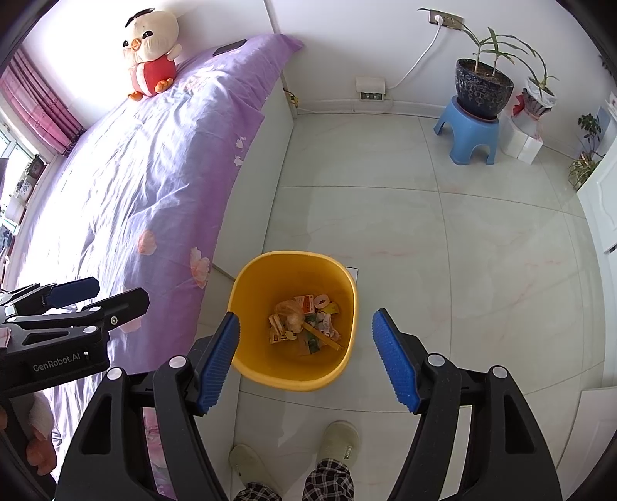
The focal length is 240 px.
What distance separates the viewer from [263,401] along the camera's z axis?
2.079ft

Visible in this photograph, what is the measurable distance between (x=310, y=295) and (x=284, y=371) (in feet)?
0.738

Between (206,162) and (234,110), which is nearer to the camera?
(206,162)

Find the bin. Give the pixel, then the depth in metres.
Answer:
(293, 380), 0.321 metres

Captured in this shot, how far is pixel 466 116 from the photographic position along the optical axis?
666 millimetres

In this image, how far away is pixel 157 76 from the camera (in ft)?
2.161

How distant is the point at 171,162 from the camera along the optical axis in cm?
40.7

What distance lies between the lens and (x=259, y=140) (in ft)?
2.428

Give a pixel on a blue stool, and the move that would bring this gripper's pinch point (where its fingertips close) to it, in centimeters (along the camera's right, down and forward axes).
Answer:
(469, 135), offset (65.4, -51.5, 58.3)

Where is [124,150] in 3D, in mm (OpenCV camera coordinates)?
(-629, -352, 575)

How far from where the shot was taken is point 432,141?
3.001 feet

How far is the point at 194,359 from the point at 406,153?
3.498ft

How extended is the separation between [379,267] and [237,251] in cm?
44.3

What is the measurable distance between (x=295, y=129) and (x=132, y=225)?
38.21 inches

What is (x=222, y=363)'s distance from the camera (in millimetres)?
91

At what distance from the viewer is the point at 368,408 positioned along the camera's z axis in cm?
57.3

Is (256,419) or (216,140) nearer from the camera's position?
(216,140)

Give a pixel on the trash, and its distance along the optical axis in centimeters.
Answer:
(305, 324), 52.1 centimeters

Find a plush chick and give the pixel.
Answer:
(154, 58)

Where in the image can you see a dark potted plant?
(484, 87)

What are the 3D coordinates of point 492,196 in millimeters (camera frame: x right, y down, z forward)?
(774, -236, 752)

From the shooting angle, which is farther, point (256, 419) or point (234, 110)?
point (256, 419)
